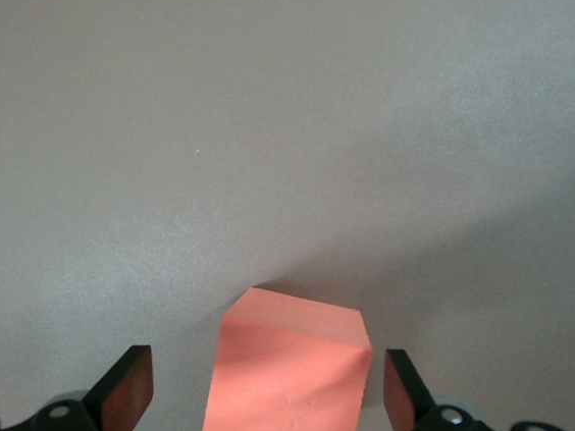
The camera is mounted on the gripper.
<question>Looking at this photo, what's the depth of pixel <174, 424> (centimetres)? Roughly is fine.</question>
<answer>23</answer>
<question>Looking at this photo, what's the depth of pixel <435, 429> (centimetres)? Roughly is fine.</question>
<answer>10</answer>
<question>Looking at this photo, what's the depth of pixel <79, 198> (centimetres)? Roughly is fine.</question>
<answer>23</answer>
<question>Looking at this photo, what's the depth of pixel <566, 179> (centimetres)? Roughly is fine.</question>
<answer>20</answer>
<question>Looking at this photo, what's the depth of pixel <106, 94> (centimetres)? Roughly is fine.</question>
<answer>23</answer>
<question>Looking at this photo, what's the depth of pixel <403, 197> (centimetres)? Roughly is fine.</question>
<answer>21</answer>
